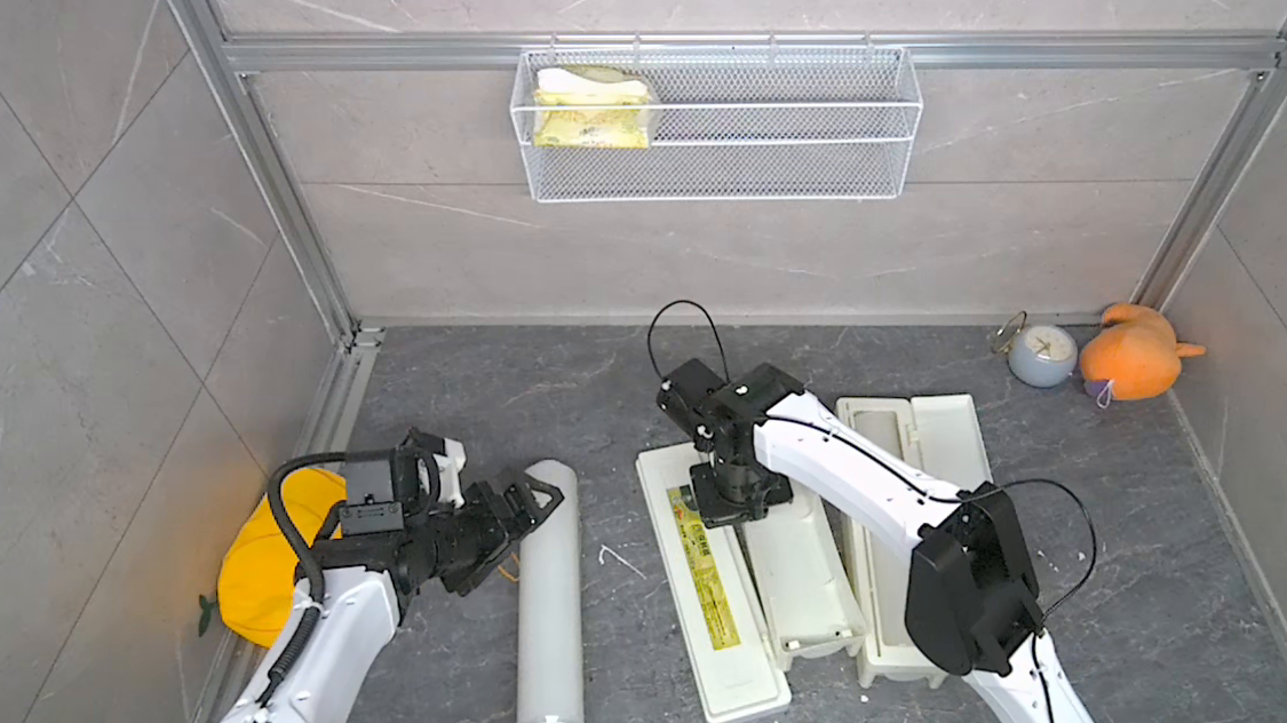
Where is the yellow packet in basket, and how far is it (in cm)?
(574, 106), 88.5 cm
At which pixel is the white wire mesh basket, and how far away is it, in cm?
(637, 122), 88.4 cm
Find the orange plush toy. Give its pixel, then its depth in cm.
(1136, 349), 109.3 cm
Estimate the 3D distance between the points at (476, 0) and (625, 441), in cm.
54.7
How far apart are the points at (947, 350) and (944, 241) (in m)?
0.156
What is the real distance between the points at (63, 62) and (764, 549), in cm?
81.7
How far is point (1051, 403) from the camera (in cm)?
113.6
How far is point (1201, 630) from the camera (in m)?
0.932
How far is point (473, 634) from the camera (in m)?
0.924
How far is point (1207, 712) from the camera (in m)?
0.875
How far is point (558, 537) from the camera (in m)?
0.952
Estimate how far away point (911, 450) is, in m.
0.991
